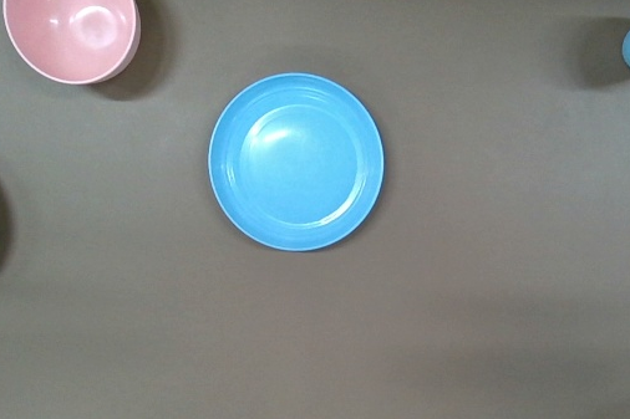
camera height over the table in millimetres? 581 mm
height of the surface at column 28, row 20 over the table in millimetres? 39 mm
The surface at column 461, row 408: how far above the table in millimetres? 0 mm
